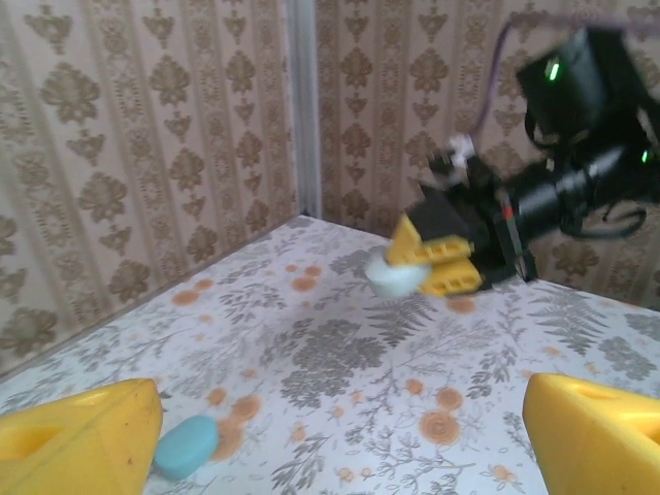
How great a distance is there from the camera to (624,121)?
288 mm

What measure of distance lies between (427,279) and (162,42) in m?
0.509

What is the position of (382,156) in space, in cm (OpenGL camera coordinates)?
(9.5, 17.9, -78.4)

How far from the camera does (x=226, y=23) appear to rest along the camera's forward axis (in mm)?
644

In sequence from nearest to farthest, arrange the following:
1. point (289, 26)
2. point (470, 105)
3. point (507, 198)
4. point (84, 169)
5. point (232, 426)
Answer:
point (507, 198)
point (232, 426)
point (84, 169)
point (470, 105)
point (289, 26)

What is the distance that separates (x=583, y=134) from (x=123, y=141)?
0.549 m

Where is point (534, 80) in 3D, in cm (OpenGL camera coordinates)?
(14.5, 12.1, -28.8)

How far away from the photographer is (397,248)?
31.7 centimetres

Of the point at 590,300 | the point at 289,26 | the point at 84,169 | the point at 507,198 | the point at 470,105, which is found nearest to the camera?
the point at 507,198

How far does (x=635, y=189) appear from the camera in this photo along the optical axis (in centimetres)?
28.6

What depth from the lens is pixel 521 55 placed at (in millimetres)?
585

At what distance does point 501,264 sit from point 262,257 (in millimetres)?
483

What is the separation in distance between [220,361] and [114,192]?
28.7 cm

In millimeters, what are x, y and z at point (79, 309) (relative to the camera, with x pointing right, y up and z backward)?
(-359, -87, -564)

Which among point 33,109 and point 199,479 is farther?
point 33,109

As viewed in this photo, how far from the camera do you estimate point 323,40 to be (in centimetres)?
75.5

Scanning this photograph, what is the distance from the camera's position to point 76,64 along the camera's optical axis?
0.486 m

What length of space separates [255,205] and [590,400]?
2.530ft

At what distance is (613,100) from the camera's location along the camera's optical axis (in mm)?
274

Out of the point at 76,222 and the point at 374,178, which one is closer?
the point at 76,222

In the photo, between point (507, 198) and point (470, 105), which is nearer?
point (507, 198)

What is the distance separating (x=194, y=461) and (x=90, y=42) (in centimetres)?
49.8

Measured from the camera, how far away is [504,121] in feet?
2.073
